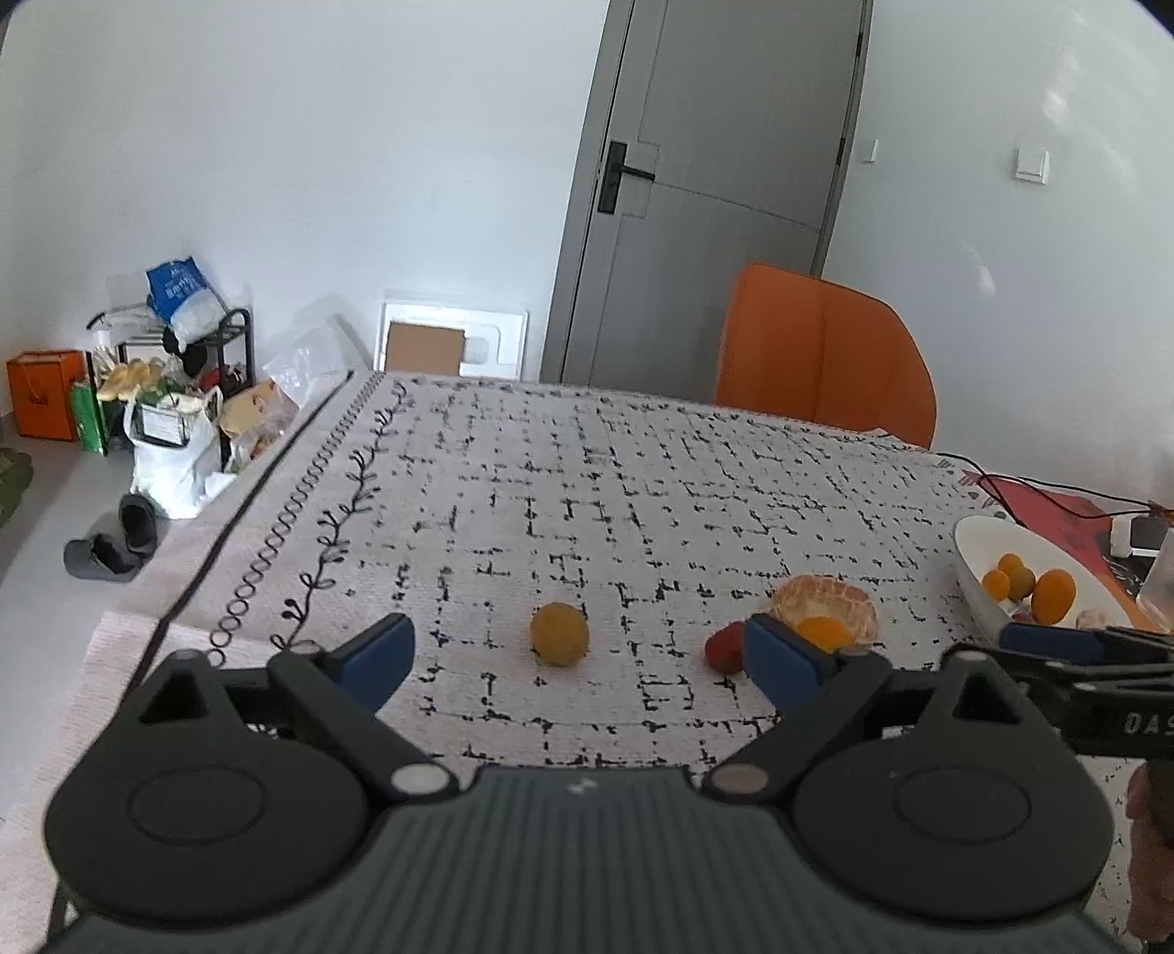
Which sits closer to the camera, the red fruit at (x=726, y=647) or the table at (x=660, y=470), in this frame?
the red fruit
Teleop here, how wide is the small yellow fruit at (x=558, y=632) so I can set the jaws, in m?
0.026 m
